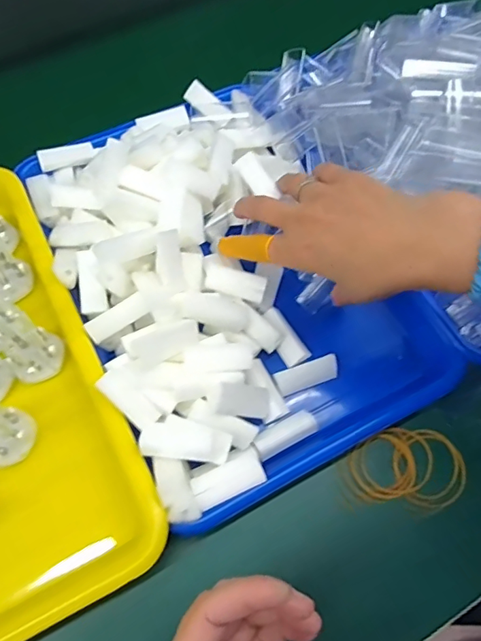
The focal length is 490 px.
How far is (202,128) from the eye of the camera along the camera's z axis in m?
0.441

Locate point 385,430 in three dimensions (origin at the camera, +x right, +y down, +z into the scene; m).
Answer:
(0.105, 0.079, 0.356)

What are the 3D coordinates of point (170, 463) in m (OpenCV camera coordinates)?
(-0.044, 0.090, 0.310)

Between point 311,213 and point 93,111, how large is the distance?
2063mm

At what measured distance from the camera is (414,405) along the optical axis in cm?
35.4

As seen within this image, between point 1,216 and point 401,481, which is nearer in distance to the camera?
point 401,481

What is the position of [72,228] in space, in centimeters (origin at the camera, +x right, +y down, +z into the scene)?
(-13.3, -7.3, 38.9)

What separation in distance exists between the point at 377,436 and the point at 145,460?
0.164m

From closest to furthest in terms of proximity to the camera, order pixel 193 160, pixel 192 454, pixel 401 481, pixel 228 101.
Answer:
pixel 192 454 < pixel 401 481 < pixel 193 160 < pixel 228 101

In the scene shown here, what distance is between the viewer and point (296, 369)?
1.187ft

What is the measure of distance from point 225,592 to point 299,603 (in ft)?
0.118

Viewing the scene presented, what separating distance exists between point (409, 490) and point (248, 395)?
12.9 centimetres

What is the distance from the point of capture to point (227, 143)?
415 millimetres

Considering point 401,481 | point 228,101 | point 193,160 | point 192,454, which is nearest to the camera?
point 192,454

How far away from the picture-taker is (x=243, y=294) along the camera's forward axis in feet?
1.226

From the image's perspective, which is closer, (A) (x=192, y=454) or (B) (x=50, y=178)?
(A) (x=192, y=454)

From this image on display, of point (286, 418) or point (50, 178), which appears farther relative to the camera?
point (50, 178)

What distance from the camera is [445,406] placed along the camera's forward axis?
38.5 centimetres

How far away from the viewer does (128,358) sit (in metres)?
0.344

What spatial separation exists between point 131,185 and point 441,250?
0.774 feet

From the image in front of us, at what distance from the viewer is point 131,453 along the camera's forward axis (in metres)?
0.314

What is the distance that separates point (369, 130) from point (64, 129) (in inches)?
77.66

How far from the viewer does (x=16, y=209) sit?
0.399 m
